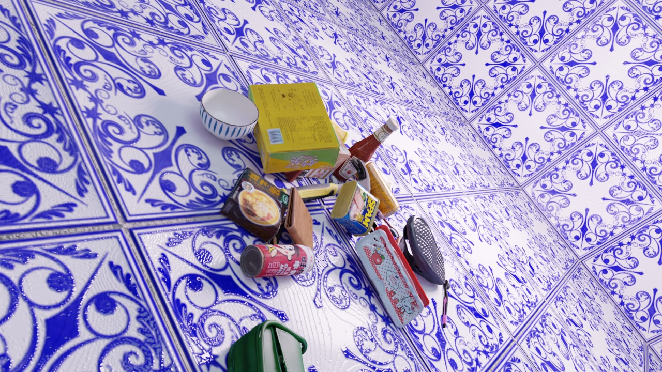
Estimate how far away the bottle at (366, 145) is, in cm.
118.7
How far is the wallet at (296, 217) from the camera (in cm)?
91.2
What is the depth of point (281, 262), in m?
0.78
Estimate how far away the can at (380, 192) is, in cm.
124.3
